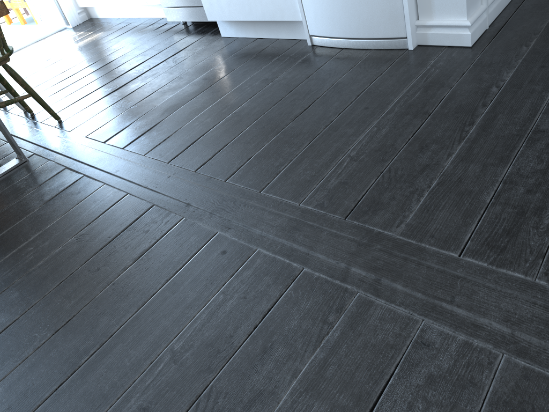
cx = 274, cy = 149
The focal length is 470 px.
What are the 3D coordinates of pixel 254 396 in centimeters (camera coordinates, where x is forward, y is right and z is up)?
(103, -4, -54)

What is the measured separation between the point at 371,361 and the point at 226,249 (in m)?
0.57

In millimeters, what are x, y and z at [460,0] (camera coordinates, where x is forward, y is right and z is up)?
(2041, 806, 643)

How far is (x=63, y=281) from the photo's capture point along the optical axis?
1.51 meters

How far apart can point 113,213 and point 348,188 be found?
2.87 ft

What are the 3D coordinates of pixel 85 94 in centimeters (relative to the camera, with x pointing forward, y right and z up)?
(295, -118, 35)

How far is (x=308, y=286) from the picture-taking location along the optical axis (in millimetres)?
1235

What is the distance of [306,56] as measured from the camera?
2.52 metres

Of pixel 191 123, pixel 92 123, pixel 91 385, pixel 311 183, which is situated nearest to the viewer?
pixel 91 385

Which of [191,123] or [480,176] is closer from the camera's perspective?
[480,176]

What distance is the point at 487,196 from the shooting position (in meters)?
1.33

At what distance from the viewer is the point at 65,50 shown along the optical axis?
402cm

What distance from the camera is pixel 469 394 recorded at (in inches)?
36.0

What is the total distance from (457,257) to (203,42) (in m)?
2.43

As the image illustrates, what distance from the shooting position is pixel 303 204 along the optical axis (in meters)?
1.52

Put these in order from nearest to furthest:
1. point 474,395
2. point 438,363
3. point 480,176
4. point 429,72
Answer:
1. point 474,395
2. point 438,363
3. point 480,176
4. point 429,72

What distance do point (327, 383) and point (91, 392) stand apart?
0.58m

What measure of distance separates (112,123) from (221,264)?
135 centimetres

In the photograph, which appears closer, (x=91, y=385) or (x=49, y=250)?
(x=91, y=385)

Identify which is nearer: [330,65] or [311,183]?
[311,183]

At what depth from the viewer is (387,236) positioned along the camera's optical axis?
4.28 ft

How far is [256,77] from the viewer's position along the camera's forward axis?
2460mm

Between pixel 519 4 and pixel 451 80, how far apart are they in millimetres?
805
